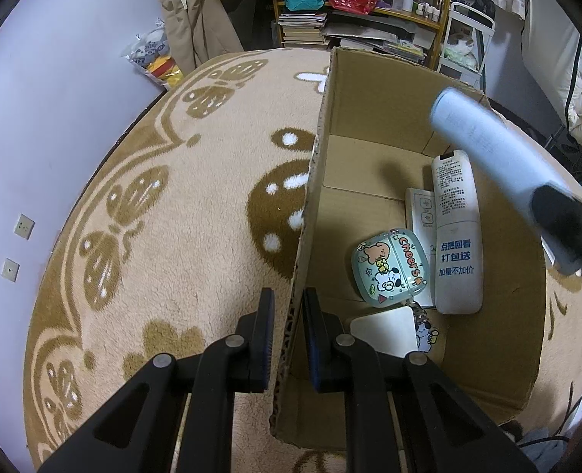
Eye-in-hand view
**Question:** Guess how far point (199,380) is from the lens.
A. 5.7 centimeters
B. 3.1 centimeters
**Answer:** A

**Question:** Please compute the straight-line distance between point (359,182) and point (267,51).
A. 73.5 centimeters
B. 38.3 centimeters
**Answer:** B

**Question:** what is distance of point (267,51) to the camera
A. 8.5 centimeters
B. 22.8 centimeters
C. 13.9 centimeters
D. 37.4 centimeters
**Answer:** D

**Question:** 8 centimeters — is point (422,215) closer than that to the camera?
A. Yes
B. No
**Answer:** B

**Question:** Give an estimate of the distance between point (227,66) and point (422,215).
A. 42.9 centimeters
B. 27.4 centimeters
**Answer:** A

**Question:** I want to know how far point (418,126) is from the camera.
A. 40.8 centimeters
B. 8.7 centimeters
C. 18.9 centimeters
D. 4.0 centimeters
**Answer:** C

